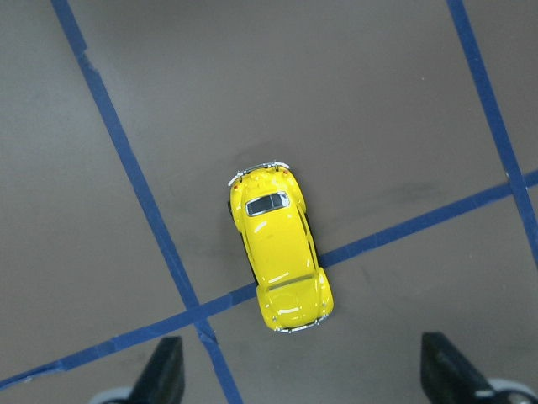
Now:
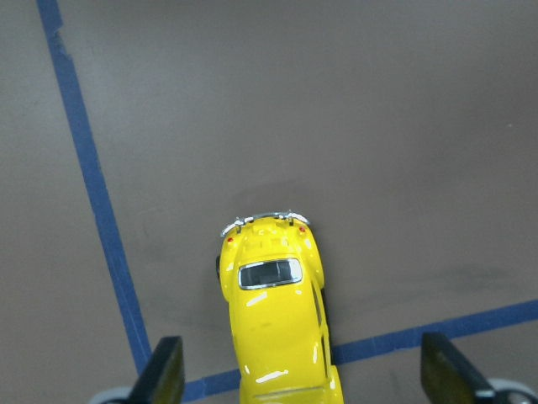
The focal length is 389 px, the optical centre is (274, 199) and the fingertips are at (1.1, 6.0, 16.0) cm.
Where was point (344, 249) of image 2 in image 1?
[317, 184]
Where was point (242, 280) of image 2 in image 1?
[249, 211]
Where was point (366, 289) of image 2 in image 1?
[336, 211]
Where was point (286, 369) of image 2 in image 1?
[287, 268]
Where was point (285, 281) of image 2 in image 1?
[278, 206]
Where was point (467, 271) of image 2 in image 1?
[406, 188]
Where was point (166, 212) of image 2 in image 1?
[185, 176]
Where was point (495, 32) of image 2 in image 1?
[404, 12]
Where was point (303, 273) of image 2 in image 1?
[290, 201]
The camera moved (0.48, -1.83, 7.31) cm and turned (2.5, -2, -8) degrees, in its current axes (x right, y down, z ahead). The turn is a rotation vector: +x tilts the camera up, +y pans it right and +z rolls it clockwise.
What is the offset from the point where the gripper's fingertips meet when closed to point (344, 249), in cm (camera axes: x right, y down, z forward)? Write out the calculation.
Match in image 1: (317, 184)
Lens distortion: small
With the camera's turn undone = (317, 184) rotated by (-2.5, 2, 8) degrees = (331, 208)
Shift in y = 208 - 249 = -41 px
Pixels from centre = 208 - 199 = 9 px
Depth = (focal length * move down - pixels from centre * move ahead) / shift = (389 * (-1.83) - 9 * 7.31) / (-41) = (-711.87 - 65.79) / (-41) = -777.66 / (-41) = 19.0 cm
Right of the camera = (x - centre x) * depth / focal length = (344 - 274) * 19.0 / 389 = 3.4 cm
Down from the camera = (y - centre y) * depth / focal length = (249 - 199) * 19.0 / 389 = 2.4 cm
From the fingertips = (right, down, depth) - fingertips = (3.4, 2.4, 19.0) - (1.1, 6.0, 16.0) = (2.3, -3.6, 3.0) cm
Between the fingers? no
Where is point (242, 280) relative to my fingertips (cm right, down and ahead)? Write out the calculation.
Match in image 1: (249, 211)
Lens distortion: small
With the camera's turn undone = (249, 211) rotated by (-2.5, 2, 8) degrees = (260, 225)
Shift in y = 225 - 280 = -55 px
Pixels from centre = 225 - 199 = 26 px
Depth = (focal length * move down - pixels from centre * move ahead) / shift = (389 * (-1.83) - 26 * 7.31) / (-55) = (-711.87 - 190.06) / (-55) = -901.93 / (-55) = 16.4 cm
Right of the camera = (x - centre x) * depth / focal length = (242 - 274) * 16.4 / 389 = -1.3 cm
Down from the camera = (y - centre y) * depth / focal length = (280 - 199) * 16.4 / 389 = 3.4 cm
From the fingertips = (right, down, depth) - fingertips = (-1.3, 3.4, 16.4) - (1.1, 6.0, 16.0) = (-2.4, -2.6, 0.4) cm
Between the fingers? no
